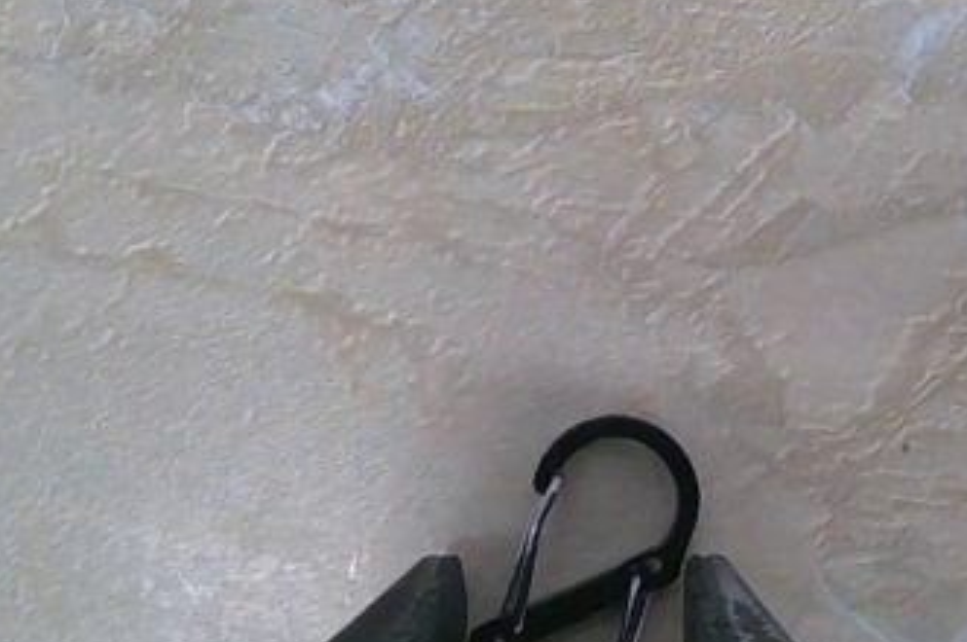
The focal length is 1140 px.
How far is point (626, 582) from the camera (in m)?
0.153
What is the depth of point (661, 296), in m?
0.156
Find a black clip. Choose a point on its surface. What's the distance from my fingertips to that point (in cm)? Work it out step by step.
Where the fingertips would meet: at (573, 583), depth ≈ 14.8 cm
Black clip: at (579, 599), depth ≈ 15.2 cm
Forward = object depth - fingertip depth = 15.2 - 14.8 = 0.4 cm
Right of the fingertips ≈ 0.1 cm
Down from the fingertips ≈ 0.3 cm
Distance = √(forward² + right² + down²) = √(0.4² + 0.1² + 0.3²) = 0.5 cm
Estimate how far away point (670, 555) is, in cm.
15.3
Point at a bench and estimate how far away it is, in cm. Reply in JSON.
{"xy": [127, 121], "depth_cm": 15.3}
